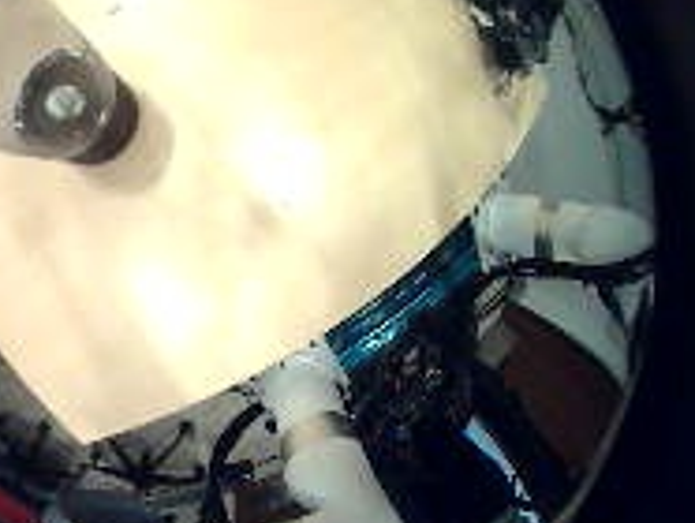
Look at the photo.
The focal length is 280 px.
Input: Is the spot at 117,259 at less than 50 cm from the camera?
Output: yep
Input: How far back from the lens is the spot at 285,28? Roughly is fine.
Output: 29 cm
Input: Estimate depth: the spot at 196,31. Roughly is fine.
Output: 24 cm
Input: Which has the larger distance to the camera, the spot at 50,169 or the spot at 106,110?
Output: the spot at 50,169
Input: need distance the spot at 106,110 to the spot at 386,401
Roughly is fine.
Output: 69 cm
